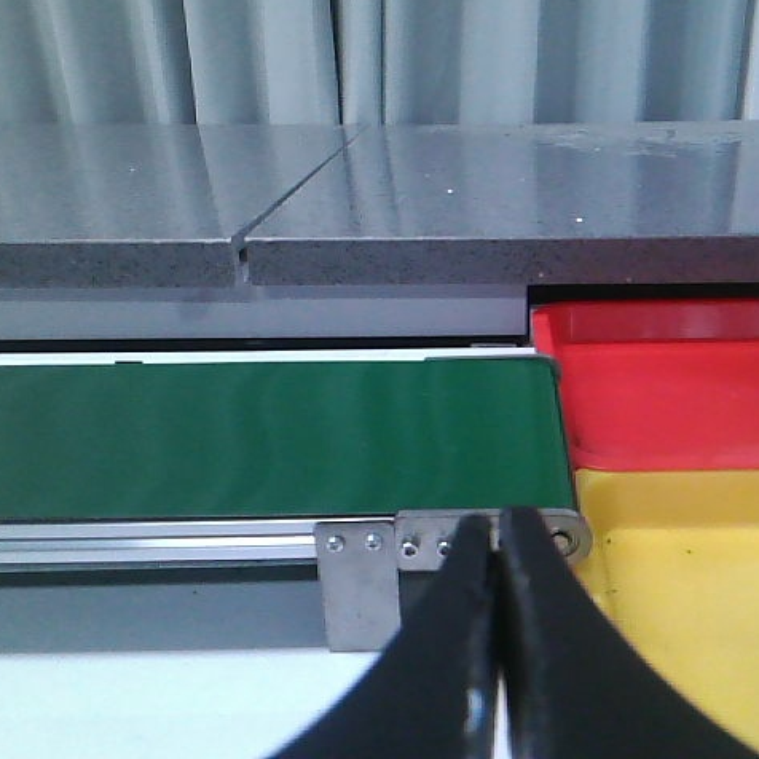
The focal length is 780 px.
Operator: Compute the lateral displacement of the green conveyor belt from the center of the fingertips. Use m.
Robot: Left by 0.182 meters.
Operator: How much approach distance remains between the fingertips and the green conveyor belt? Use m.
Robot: 0.246 meters.
